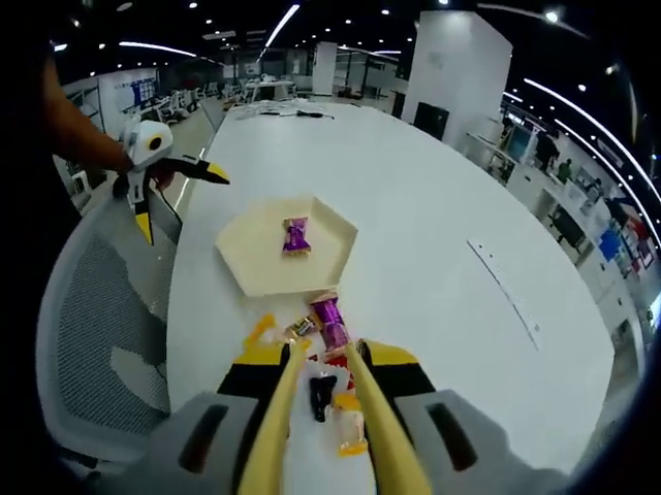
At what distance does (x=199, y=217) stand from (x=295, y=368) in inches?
16.04

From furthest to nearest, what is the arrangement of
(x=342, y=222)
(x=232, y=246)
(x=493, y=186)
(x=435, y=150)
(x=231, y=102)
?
(x=231, y=102) → (x=435, y=150) → (x=493, y=186) → (x=342, y=222) → (x=232, y=246)

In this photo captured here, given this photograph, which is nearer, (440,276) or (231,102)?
(440,276)

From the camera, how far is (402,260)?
0.357 meters

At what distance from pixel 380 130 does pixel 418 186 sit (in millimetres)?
588

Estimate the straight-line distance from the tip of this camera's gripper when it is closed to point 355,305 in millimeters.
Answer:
166

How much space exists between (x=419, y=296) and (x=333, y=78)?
21.488 ft

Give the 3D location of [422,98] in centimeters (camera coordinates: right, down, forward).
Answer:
(134.7, -214.5, 230.4)

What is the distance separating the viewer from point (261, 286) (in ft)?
0.954

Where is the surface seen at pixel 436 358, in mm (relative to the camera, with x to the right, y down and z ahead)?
(146, 145, 239)

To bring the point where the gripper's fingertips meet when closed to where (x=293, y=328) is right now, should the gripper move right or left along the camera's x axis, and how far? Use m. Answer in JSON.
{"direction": "left", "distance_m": 0.053}

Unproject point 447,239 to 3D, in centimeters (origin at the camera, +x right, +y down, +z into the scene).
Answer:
(25.3, -2.2, 41.0)

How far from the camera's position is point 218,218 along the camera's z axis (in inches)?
15.36

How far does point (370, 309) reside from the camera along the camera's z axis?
287mm

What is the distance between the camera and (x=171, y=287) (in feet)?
0.893

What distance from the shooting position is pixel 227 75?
4067mm

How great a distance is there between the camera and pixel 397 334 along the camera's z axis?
0.263m

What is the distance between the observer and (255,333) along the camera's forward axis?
0.241 metres

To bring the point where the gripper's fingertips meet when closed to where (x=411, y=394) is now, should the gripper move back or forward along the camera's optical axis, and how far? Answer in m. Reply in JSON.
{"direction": "back", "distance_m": 0.068}

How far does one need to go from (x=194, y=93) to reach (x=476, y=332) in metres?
7.211

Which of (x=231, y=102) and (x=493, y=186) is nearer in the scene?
(x=493, y=186)

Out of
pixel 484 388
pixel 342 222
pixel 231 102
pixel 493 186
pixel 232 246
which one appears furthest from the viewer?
pixel 231 102

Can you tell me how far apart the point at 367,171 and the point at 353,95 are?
20.123ft

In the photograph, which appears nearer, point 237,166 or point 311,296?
point 311,296

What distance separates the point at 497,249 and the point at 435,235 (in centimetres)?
18.9

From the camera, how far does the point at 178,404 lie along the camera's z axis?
16.1 cm

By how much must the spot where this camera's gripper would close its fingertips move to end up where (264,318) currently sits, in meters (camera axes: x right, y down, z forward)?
(-0.091, 0.032, 0.132)
